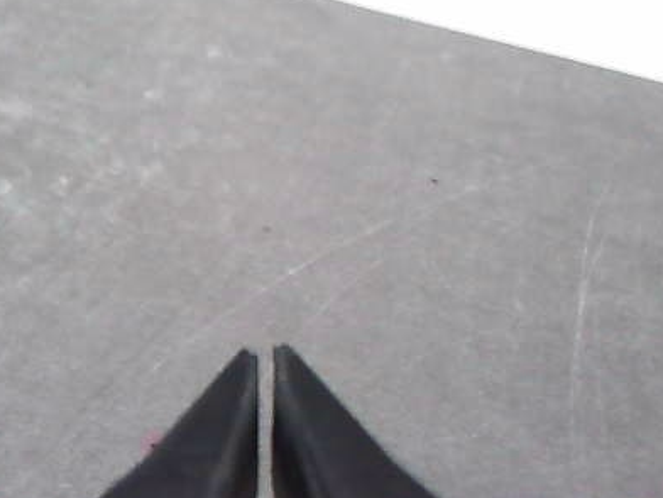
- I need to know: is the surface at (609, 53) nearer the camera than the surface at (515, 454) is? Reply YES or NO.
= NO
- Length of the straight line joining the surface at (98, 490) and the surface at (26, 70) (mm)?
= 306
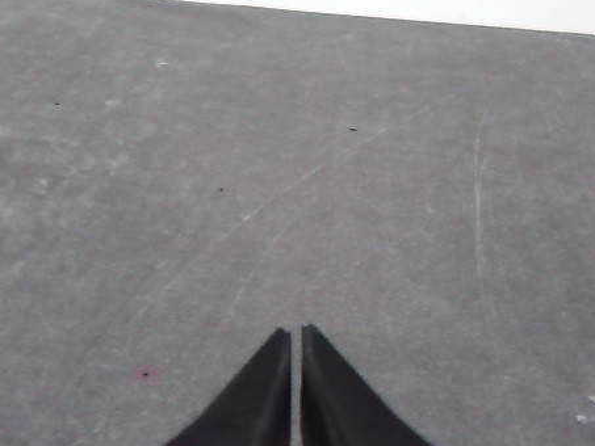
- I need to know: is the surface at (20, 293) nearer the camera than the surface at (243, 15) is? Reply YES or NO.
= YES
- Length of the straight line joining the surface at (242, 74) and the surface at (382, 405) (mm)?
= 462
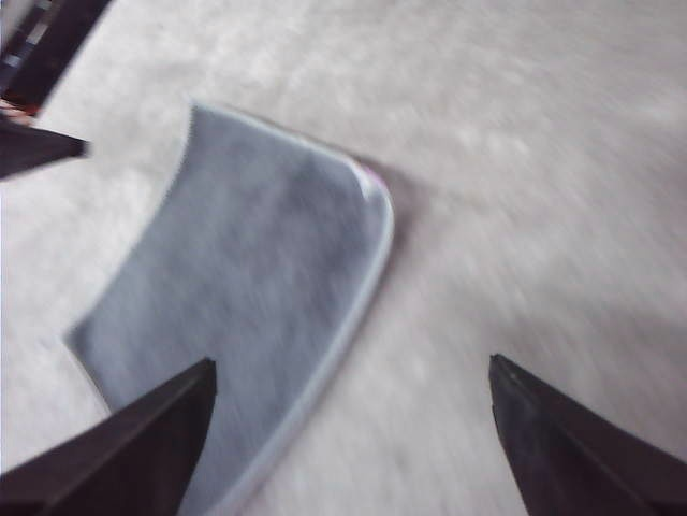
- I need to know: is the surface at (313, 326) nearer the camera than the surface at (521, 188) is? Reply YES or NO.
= NO
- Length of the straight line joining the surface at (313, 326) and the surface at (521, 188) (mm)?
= 128
